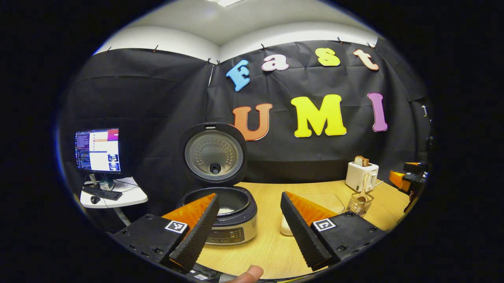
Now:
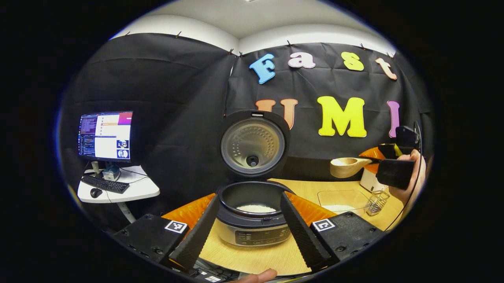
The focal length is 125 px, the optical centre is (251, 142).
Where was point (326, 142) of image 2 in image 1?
[304, 144]
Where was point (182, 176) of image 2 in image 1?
[170, 185]
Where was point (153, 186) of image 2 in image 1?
[142, 194]
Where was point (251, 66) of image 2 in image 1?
[227, 74]
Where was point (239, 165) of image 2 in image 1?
[205, 173]
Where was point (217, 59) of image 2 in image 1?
[195, 70]
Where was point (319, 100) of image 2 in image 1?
[292, 101]
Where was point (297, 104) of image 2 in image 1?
[272, 108]
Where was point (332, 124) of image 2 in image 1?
[307, 124]
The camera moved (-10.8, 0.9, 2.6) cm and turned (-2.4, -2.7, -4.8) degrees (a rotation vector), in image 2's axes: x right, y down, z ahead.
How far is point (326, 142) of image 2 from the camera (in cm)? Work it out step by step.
Match in image 1: (304, 144)
Lens distortion: too large to triangulate
Depth by eye ≈ 65.6 cm
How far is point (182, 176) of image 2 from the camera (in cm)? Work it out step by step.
Match in image 1: (170, 185)
Lens distortion: too large to triangulate
Depth by eye ≈ 78.9 cm
